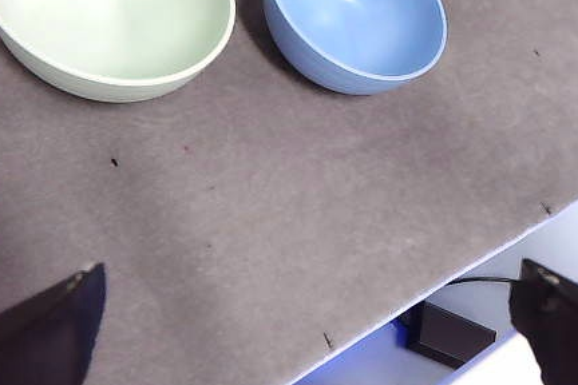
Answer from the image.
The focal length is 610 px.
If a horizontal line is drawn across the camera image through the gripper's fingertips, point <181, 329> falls below it.
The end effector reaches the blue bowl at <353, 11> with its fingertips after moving 1 inch right, 1 inch up and 15 inches forward.
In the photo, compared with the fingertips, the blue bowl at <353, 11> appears higher.
